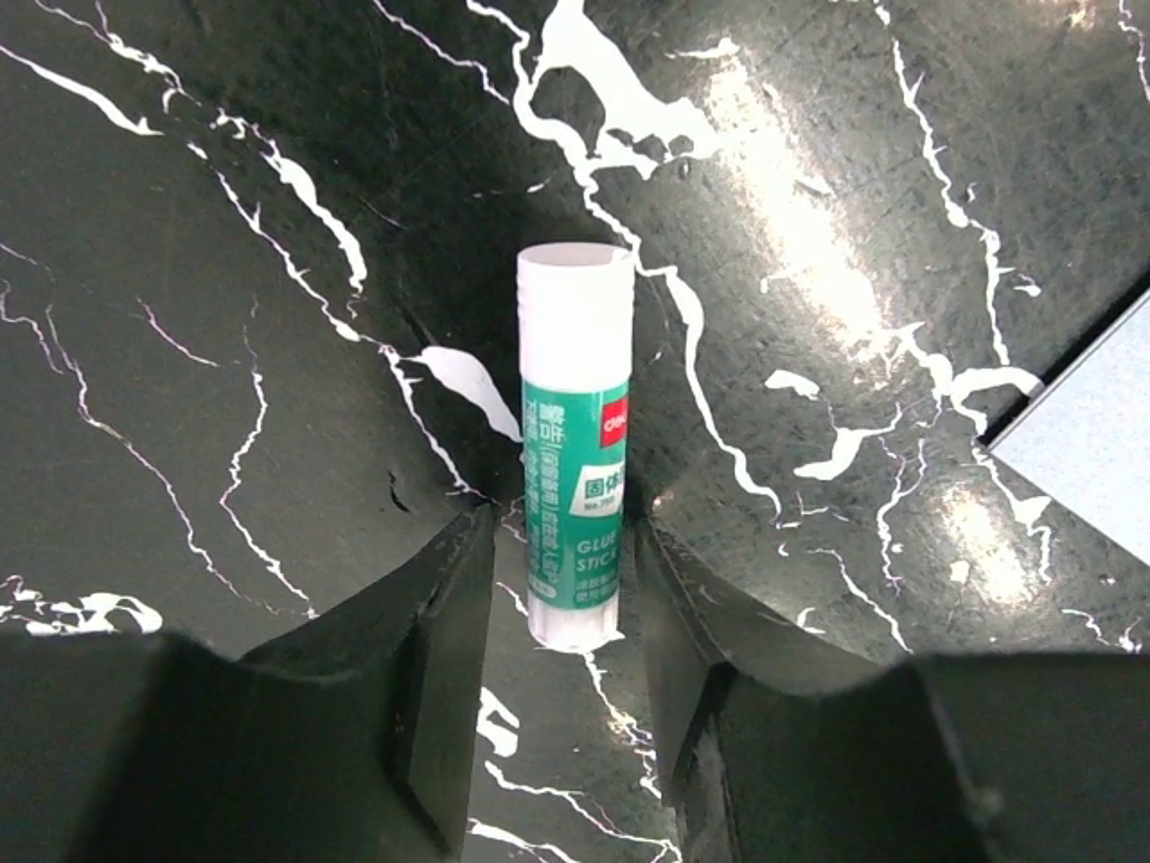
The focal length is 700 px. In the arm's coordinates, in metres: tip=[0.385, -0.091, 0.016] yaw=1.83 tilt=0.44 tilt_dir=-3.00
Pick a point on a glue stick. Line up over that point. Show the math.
Glue stick: pixel (577, 286)
Going straight down, the gripper lands at: (568, 528)
Offset right in the picture ≈ 0.001 m
Offset up in the picture ≈ 0.055 m
Picture right, in the arm's axes = (cos(yaw), sin(yaw)) = (cos(1.83), sin(1.83)) = (-0.256, 0.967)
Picture up, in the arm's axes = (-sin(yaw), cos(yaw)) = (-0.967, -0.256)
Move = offset right × picture right + offset up × picture up = 0.001 × (-0.256, 0.967) + 0.055 × (-0.967, -0.256) = (-0.053, -0.013) m
Goal = tip + move = (0.385, -0.091) + (-0.053, -0.013) = (0.332, -0.104) m
Length of the move = √((-0.053)² + (-0.013)²) = 0.055 m
Lined up already (within 0.02 m)? 0.055 ≥ 0.02, so no
